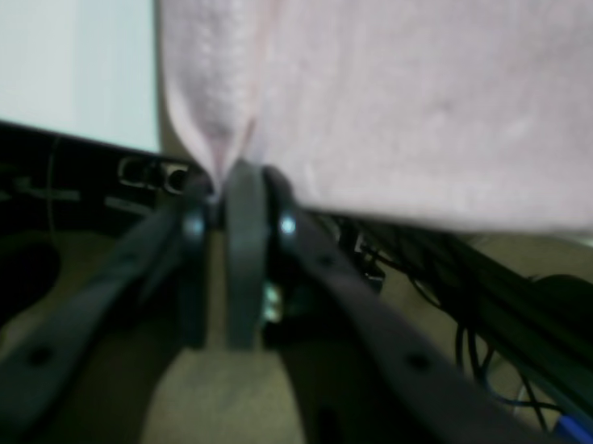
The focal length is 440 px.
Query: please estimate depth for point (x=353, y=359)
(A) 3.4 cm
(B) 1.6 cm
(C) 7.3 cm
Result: (C)
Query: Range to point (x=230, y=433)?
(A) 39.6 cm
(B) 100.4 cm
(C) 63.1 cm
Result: (B)
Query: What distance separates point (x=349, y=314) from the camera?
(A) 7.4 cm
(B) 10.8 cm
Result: (A)
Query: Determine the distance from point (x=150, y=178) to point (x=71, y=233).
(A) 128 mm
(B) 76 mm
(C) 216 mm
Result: (C)
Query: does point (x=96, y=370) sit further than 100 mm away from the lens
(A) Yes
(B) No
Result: (B)
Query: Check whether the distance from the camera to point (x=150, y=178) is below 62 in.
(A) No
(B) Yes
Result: (B)
